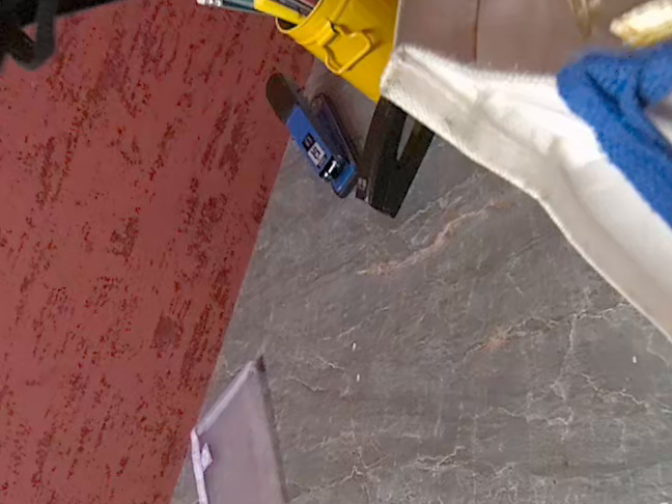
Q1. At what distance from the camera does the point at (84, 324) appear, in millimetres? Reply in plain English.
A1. The point at (84, 324) is at a depth of 768 millimetres.

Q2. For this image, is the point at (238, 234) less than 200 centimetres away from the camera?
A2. Yep.

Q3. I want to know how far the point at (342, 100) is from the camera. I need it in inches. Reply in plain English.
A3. The point at (342, 100) has a depth from the camera of 29.8 inches.

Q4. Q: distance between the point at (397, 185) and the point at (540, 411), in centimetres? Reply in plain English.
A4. Measured point to point, the point at (397, 185) and the point at (540, 411) are 25.0 centimetres apart.

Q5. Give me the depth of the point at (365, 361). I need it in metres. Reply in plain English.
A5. The point at (365, 361) sits 0.564 metres from the camera.

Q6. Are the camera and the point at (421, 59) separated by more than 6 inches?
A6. Yep.

